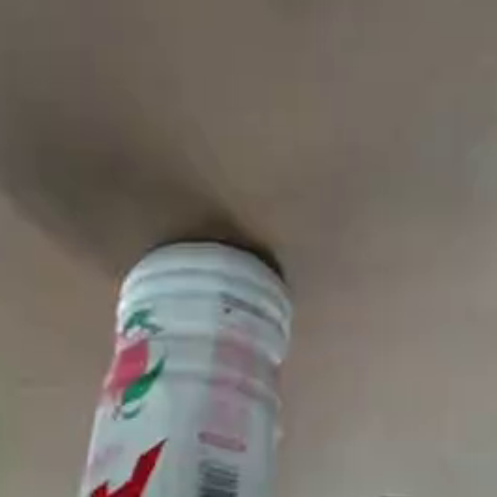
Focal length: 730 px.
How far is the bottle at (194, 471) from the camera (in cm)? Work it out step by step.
Physical size ~ 6.0 cm
Endpoints: (86, 459), (272, 481)
Size in pixels = sqrt((272 - 86)**2 + (481 - 459)**2) = 187 px
Depth = focal length * physical size / size in pixels = 730 * 6.0 / 187 = 23.4 cm
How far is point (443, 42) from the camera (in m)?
0.186
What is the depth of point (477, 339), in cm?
30.1
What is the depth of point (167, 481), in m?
0.215
